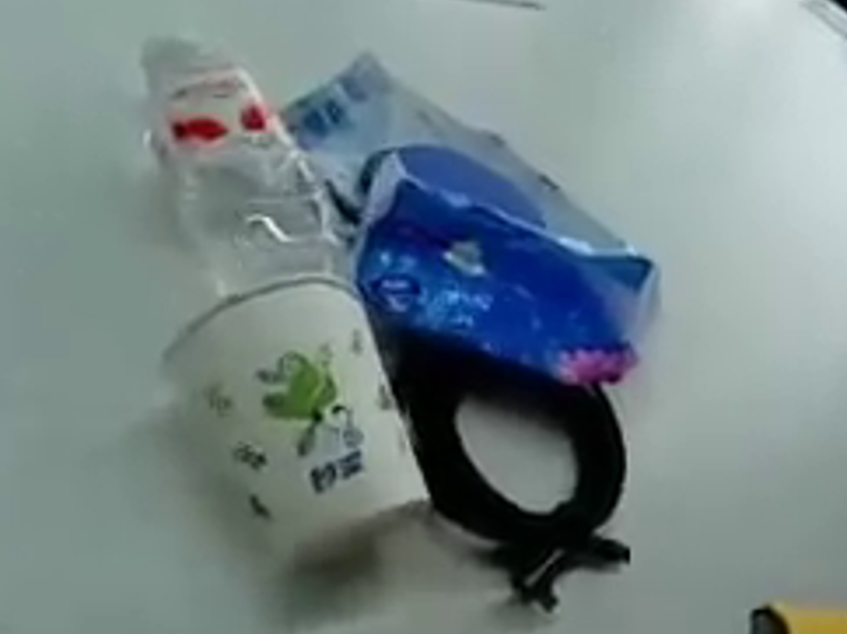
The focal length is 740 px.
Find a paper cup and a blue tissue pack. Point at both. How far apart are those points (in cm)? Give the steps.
Paper cup: pixel (274, 373), depth ≈ 22.1 cm
Blue tissue pack: pixel (477, 257), depth ≈ 32.7 cm
Offset in the image plane ≈ 8.7 cm
Depth offset = 32.7 − 22.1 = 10.6 cm
Total distance = √(offset in the image plane² + depth offset²) = √(8.7² + 10.6²) = 13.7 cm
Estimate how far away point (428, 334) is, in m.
0.292
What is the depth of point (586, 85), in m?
0.551
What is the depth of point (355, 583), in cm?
24.4
